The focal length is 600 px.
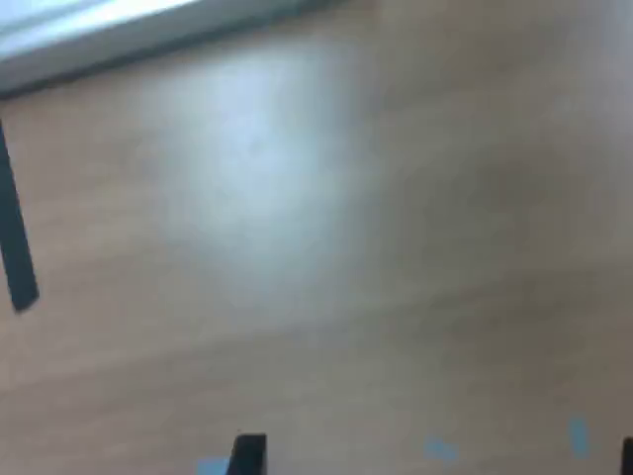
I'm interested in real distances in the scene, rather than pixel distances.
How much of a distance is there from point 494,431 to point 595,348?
8.9 centimetres

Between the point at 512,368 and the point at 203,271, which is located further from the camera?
the point at 203,271

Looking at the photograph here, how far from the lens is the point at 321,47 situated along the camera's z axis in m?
0.432

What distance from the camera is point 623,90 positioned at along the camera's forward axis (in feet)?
1.328

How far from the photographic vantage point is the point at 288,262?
1.438 feet

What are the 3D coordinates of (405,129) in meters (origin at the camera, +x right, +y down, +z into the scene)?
(0.063, -0.077, 0.425)

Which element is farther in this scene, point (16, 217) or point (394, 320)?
point (16, 217)

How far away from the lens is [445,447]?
42.5cm

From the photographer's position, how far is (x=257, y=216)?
17.35 inches

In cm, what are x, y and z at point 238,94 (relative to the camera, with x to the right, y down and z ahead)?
(-5.6, -10.5, 44.1)

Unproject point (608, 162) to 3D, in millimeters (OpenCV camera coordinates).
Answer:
(195, -51, 406)

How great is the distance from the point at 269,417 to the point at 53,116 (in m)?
0.277

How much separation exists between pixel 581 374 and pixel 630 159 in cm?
14.7

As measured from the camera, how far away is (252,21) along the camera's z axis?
1.420 feet

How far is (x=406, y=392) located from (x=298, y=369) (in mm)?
79

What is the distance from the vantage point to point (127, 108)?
452 millimetres

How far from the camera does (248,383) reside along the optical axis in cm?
44.4

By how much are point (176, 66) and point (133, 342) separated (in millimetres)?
207

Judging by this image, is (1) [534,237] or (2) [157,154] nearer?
(1) [534,237]

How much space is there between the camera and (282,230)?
438 mm

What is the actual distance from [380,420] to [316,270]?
115 millimetres
